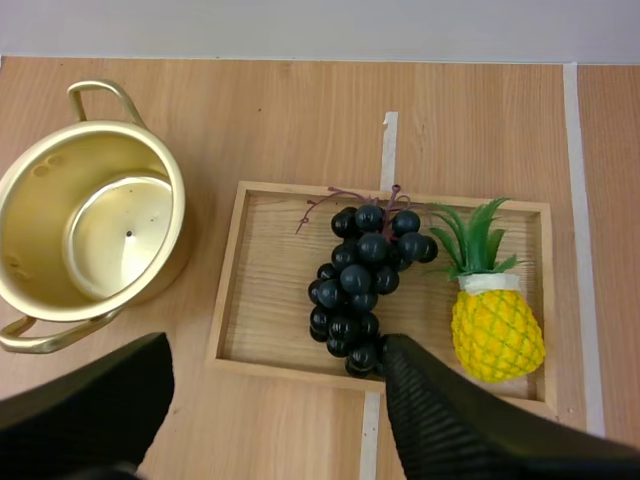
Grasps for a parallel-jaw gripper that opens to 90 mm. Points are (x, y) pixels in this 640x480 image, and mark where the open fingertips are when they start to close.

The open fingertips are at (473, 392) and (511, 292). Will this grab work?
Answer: No

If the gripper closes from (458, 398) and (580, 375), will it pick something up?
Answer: No

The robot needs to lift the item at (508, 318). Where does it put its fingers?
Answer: [[432, 299], [528, 280]]

